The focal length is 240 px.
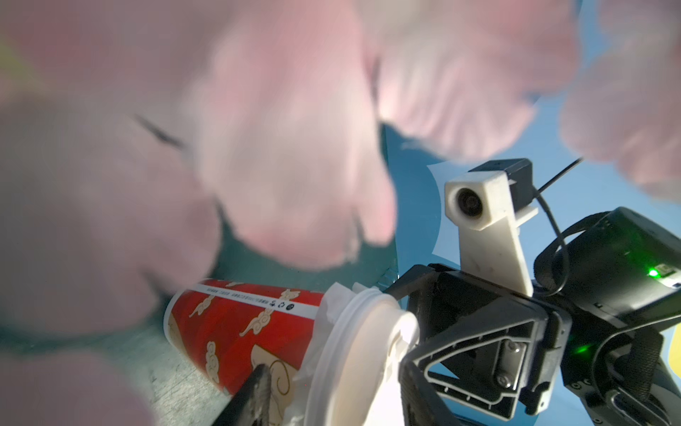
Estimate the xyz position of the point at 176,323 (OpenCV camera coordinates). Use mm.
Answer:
(-123, 71, 181)

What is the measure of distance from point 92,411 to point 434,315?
253 mm

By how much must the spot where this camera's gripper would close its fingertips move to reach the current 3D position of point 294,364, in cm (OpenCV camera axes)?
(-2.1, 1.3, 2.1)

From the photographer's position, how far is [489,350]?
0.15 m

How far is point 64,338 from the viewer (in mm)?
146

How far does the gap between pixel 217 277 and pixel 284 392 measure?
14.3 cm

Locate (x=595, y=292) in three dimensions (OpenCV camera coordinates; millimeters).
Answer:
(184, 46, 169)

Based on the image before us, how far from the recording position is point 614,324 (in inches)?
6.43

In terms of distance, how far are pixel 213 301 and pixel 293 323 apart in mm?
79

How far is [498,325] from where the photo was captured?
13.8 cm

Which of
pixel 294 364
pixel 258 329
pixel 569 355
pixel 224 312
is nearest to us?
pixel 294 364

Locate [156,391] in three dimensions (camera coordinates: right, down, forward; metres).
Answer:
(-0.145, 0.125, 0.190)

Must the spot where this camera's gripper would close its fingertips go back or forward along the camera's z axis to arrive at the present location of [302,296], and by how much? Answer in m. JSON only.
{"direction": "forward", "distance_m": 0.054}

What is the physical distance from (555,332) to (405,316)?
0.10 metres

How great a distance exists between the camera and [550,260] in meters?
0.20

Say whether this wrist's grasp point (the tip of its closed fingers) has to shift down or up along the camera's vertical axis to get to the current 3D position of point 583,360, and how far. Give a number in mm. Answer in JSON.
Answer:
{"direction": "down", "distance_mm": 46}

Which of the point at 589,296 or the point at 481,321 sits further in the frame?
the point at 589,296

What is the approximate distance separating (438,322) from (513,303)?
62 mm

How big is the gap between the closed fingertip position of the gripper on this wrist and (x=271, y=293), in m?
0.08

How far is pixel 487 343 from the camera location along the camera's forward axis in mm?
140

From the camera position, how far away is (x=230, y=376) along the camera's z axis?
0.437ft

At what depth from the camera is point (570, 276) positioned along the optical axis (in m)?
0.18

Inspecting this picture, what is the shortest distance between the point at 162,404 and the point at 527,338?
27.0 cm

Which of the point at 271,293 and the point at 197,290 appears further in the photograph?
the point at 197,290

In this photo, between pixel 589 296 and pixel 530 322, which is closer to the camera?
pixel 530 322

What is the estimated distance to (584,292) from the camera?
0.17 metres

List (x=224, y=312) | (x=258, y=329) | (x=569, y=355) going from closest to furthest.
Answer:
(x=258, y=329), (x=224, y=312), (x=569, y=355)
